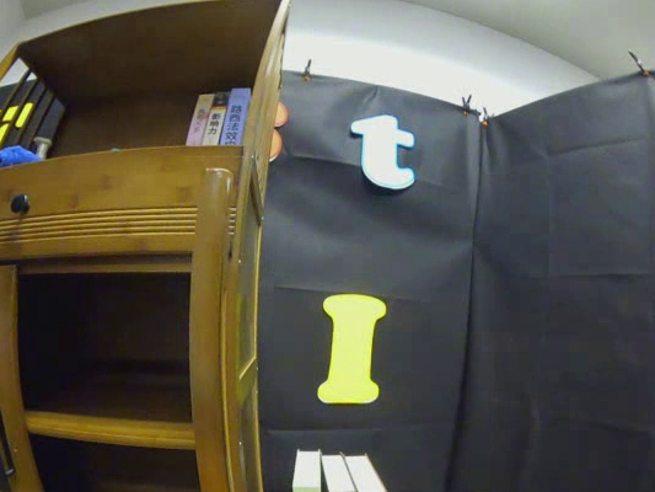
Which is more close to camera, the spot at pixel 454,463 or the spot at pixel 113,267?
The spot at pixel 113,267 sits closer.
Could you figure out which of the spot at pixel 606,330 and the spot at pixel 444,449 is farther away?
The spot at pixel 444,449 is the more distant one.
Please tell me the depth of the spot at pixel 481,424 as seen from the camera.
97.4cm.
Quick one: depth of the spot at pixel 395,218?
116.3cm from the camera.
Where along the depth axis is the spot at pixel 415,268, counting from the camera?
Approximately 114.4cm.
